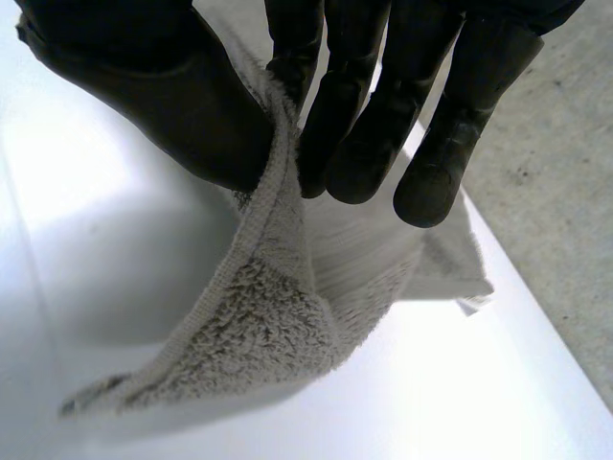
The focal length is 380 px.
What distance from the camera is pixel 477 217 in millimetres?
530

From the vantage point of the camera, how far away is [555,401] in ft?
1.173

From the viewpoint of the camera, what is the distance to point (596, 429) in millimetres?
395

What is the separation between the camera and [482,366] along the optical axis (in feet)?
0.967

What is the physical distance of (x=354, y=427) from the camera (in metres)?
0.181

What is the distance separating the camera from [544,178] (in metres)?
0.494

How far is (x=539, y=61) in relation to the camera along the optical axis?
0.487 m

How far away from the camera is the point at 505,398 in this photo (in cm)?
29.3

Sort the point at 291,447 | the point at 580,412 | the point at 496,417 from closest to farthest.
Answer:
the point at 291,447, the point at 496,417, the point at 580,412

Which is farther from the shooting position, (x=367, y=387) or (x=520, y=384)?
(x=520, y=384)

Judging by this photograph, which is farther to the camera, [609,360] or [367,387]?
[609,360]

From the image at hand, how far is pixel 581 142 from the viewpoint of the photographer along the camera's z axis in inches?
18.31

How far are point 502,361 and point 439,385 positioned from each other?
11.7 centimetres

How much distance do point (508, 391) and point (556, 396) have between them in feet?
0.366

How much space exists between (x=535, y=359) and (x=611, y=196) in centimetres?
22.9

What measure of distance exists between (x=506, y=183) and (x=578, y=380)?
0.856 ft

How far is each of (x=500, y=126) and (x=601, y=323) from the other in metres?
0.283

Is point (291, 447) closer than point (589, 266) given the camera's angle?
Yes

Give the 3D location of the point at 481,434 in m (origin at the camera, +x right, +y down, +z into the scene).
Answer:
(0.117, 0.136, 0.245)

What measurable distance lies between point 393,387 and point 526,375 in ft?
0.674

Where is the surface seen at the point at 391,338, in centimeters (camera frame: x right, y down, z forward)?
(5.6, 7.1, 23.8)

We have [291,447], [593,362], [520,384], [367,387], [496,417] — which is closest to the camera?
[291,447]

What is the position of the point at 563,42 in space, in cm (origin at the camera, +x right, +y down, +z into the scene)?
(32.7, -23.1, 46.9)
